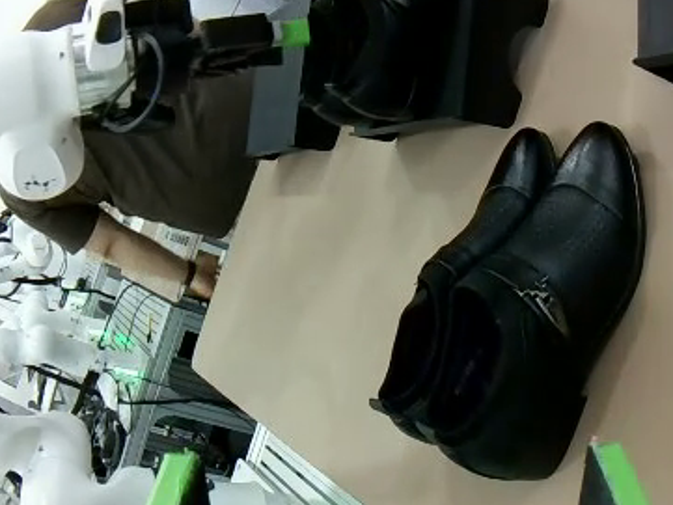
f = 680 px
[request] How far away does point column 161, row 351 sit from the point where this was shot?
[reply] 211.3 cm.
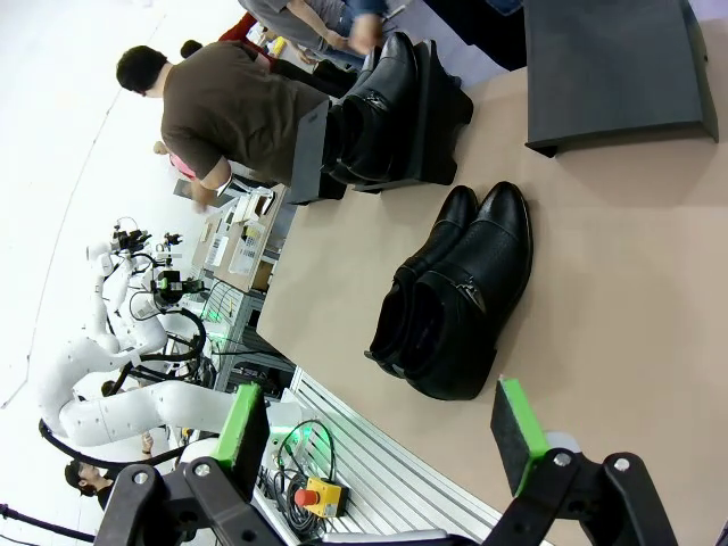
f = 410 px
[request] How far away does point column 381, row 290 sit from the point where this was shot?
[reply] 70.1 cm.
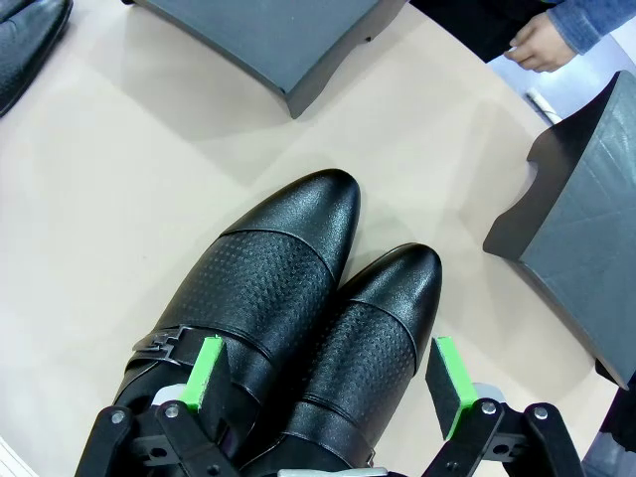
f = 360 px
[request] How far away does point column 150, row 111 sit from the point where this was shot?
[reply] 26.2 cm.
